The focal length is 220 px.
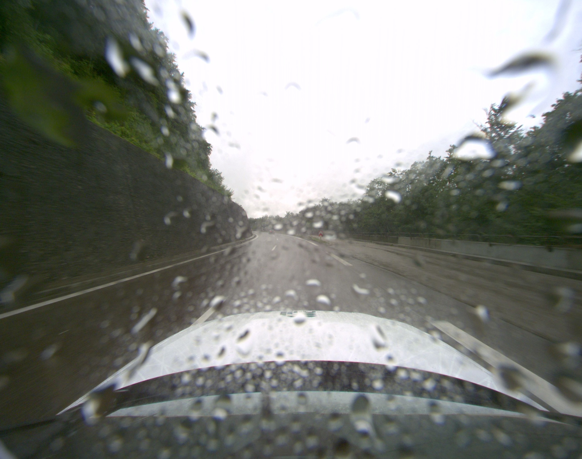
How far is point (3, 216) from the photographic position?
223 inches

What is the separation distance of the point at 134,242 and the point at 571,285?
15222 mm

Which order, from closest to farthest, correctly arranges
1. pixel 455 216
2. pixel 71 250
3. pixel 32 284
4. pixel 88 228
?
pixel 32 284 → pixel 71 250 → pixel 88 228 → pixel 455 216

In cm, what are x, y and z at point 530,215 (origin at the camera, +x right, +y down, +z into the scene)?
(1502, -80, 1389)

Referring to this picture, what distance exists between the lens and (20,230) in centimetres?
588

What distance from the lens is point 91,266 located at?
757 centimetres

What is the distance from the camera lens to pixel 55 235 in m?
6.72

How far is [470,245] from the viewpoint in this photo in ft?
41.3

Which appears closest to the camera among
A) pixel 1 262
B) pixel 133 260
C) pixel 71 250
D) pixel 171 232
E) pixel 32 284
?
pixel 1 262

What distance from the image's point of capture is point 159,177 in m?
13.6

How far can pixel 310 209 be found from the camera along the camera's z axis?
88.6 ft

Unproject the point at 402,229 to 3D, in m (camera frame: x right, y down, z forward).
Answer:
(15.22, 0.23, 30.83)

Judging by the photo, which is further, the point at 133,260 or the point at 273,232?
the point at 273,232

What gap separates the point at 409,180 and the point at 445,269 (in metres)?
36.5

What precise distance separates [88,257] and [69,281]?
1153 millimetres

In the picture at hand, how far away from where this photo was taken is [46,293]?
18.1 feet

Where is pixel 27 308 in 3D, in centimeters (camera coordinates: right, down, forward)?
(-553, 164, 450)

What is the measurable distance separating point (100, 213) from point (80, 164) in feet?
6.31

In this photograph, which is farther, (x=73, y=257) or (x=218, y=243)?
(x=218, y=243)

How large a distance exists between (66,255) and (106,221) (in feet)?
7.13

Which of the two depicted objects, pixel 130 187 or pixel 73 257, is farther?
pixel 130 187

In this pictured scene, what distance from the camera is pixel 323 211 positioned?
1052 inches

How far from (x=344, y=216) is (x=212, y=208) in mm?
37553
